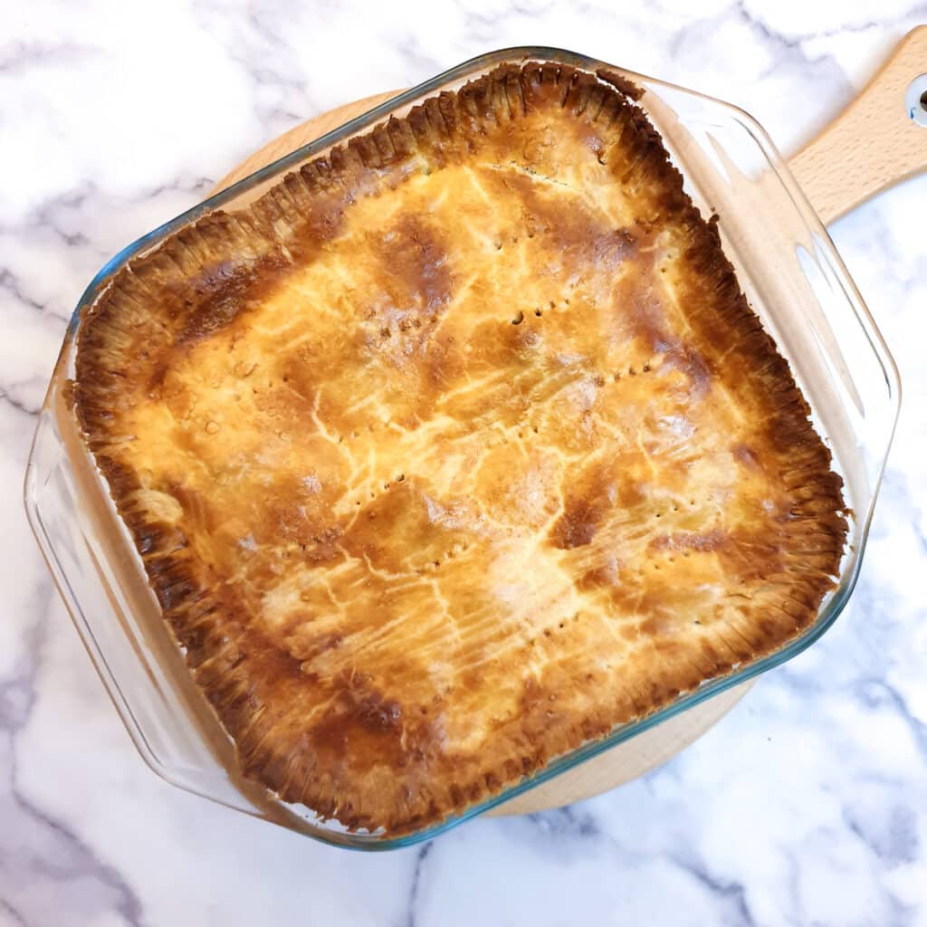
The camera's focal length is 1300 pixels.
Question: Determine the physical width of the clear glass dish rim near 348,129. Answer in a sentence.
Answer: The estimated width of the clear glass dish rim near 348,129 is 22.3 cm.

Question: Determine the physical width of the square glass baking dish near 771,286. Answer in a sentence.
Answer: The real width of the square glass baking dish near 771,286 is roughly 26.6 cm.

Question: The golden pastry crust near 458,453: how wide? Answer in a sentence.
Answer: The breadth of the golden pastry crust near 458,453 is about 20.8 cm.

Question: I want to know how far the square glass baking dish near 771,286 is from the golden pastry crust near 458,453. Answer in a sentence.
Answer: The distance from the square glass baking dish near 771,286 to the golden pastry crust near 458,453 is 11.7 cm.

